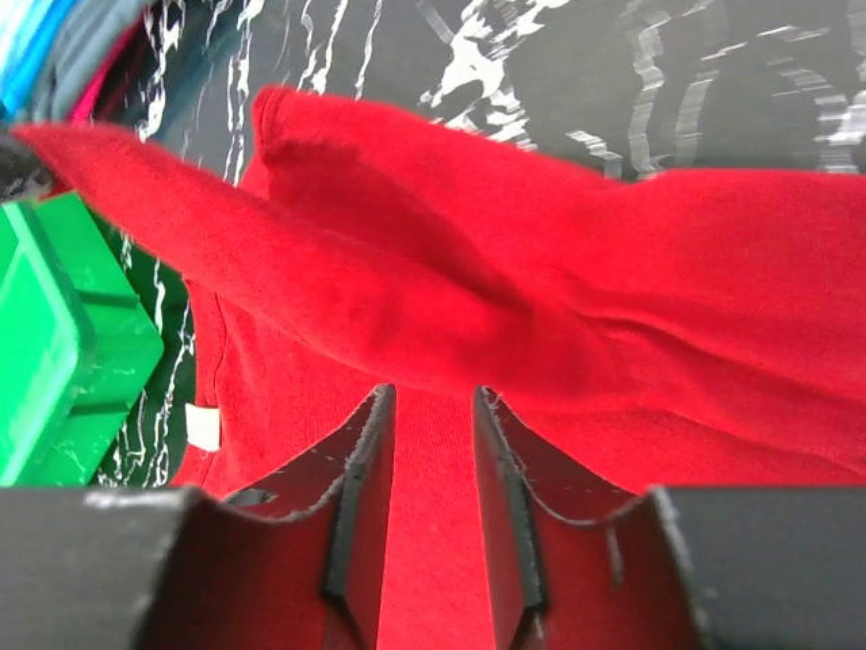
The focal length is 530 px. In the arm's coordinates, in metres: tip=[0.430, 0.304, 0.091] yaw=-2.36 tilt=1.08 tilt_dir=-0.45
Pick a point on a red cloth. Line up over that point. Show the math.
Red cloth: pixel (669, 324)
Going straight down, the gripper lands at: (530, 397)
Offset right in the image ≈ 0.054 m
Offset up in the image ≈ 0.024 m
Image right, in the arm's axes = (cos(yaw), sin(yaw)) = (cos(-2.36), sin(-2.36)) = (-0.710, -0.704)
Image up, in the arm's axes = (-sin(yaw), cos(yaw)) = (0.704, -0.710)
Move = offset right * image right + offset up * image up = 0.054 * (-0.710, -0.704) + 0.024 * (0.704, -0.710) = (-0.021, -0.055) m
Target = tip + move = (0.430, 0.304) + (-0.021, -0.055) = (0.409, 0.249) m
Distance to move = sqrt((-0.021)^2 + (-0.055)^2) = 0.059 m
Lined up already (within 0.02 m)? 0.059 >= 0.02, so no
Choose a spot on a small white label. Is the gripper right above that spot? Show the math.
Small white label: pixel (203, 420)
Going straight down, the gripper lands at: (530, 397)
Offset right in the image ≈ -0.197 m
Offset up in the image ≈ -0.013 m
Image right, in the arm's axes = (cos(yaw), sin(yaw)) = (cos(-2.36), sin(-2.36)) = (-0.710, -0.704)
Image up, in the arm's axes = (-sin(yaw), cos(yaw)) = (0.704, -0.710)
Move = offset right * image right + offset up * image up = -0.197 * (-0.710, -0.704) + (-0.013) * (0.704, -0.710) = (0.131, 0.148) m
Target = tip + move = (0.430, 0.304) + (0.131, 0.148) = (0.561, 0.452) m
Distance to move = sqrt(0.131^2 + 0.148^2) = 0.198 m
Lined up (within 0.02 m)? 0.198 >= 0.02, so no
